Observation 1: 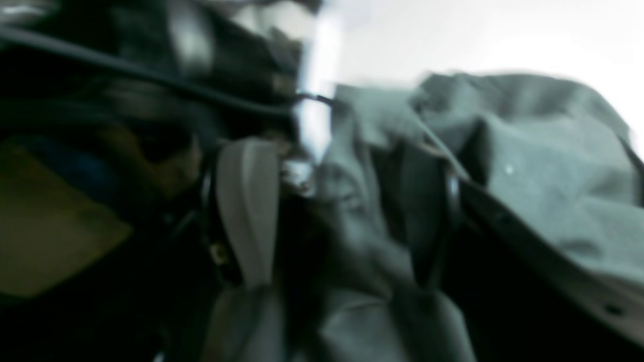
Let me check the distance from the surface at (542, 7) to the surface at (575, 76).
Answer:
7.4 centimeters
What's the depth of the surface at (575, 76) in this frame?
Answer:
26.7 centimeters
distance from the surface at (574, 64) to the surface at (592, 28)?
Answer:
4.2 centimeters
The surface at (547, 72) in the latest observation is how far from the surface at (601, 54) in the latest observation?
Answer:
4.8 centimeters
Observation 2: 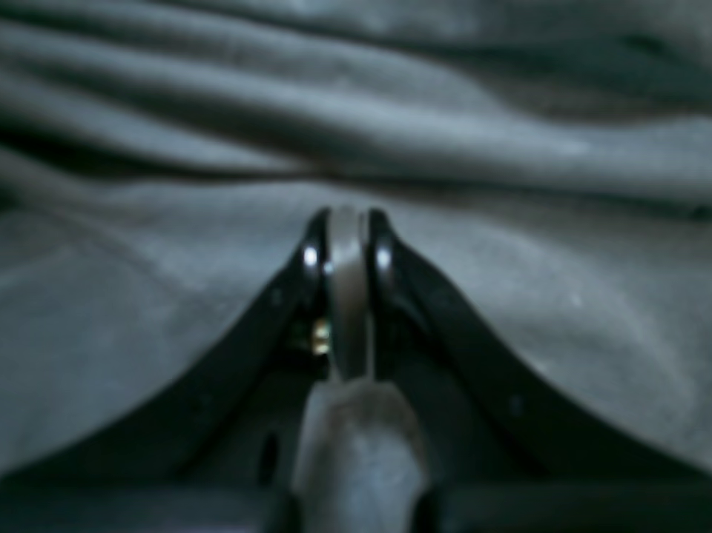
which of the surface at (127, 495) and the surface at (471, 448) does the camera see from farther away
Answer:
the surface at (471, 448)
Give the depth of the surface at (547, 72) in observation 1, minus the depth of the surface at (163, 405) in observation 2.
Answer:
21.5 centimeters
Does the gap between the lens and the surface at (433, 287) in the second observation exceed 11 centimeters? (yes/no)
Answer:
no
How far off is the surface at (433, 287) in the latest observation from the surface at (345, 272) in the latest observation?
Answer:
2.0 centimeters
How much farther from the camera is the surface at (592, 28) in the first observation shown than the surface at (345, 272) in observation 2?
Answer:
18.9 centimeters
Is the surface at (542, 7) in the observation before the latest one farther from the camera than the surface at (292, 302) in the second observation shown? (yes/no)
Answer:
yes
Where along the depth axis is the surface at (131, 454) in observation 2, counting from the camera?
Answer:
4.9 centimeters
